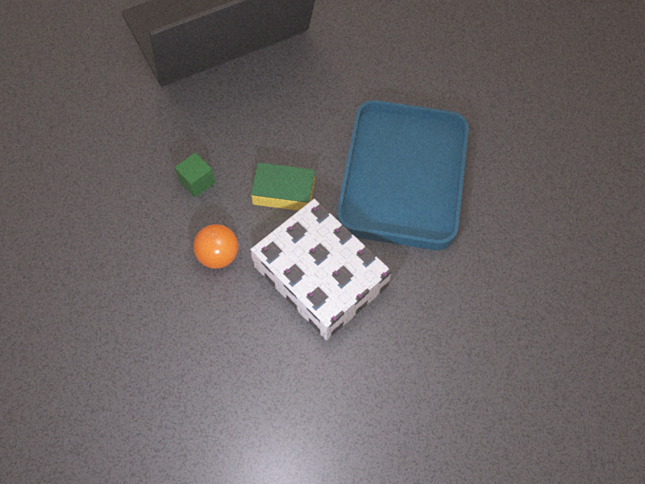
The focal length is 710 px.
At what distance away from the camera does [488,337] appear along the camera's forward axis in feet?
3.99

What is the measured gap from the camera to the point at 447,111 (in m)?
1.41

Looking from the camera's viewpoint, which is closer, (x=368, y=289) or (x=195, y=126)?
(x=368, y=289)

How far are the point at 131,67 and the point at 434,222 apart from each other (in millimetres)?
716

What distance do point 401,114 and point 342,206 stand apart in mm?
255

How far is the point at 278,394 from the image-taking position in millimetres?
1169

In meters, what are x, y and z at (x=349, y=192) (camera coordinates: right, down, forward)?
(0.052, -0.095, 1.347)

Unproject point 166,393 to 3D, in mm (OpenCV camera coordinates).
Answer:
(-258, 250, 1169)

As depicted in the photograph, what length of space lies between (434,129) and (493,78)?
19.0cm

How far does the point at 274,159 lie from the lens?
138.4cm

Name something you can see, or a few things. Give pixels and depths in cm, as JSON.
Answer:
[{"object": "box", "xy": [320, 268], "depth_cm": 120.2}, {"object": "laptop", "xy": [210, 31], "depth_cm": 134.3}, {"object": "tray", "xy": [405, 175], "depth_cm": 136.5}, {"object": "block", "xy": [194, 174], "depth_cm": 130.7}]

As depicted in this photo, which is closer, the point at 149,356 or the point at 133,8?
the point at 149,356

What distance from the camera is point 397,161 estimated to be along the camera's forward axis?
1380 mm

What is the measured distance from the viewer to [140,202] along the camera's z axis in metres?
1.34

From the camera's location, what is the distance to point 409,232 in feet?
4.29

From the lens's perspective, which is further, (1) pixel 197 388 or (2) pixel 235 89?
(2) pixel 235 89

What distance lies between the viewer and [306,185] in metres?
1.31

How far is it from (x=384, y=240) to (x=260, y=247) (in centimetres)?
23.5
